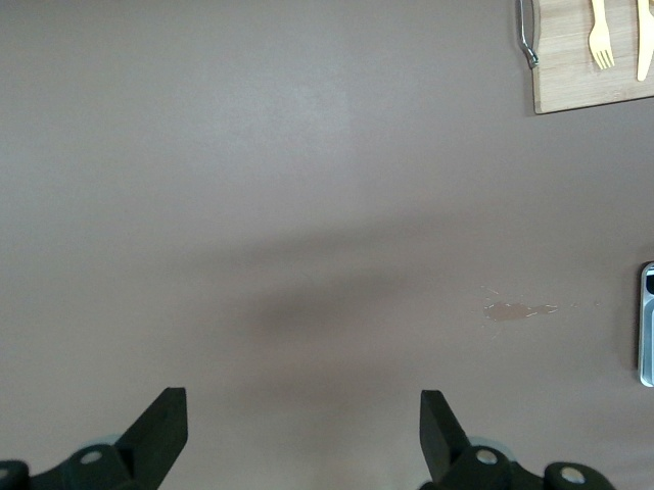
[INFO] depth reading for pixel column 562, row 196 (mm): 562
[INFO] viewer distance to pixel column 364, row 283 (mm): 574
[INFO] pixel column 562, row 196 → pixel column 167, row 227 length (mm): 558
[INFO] camera depth of pixel column 400, row 251 (mm): 567
[INFO] pixel column 167, row 227 depth value (mm): 541
[INFO] camera distance pixel column 414, row 429 minus pixel column 571, row 69 (mm): 111
[INFO] pixel column 42, row 267 distance from lens (mm): 543
[INFO] pixel column 42, row 267–pixel column 400, row 251 distance (mm): 499
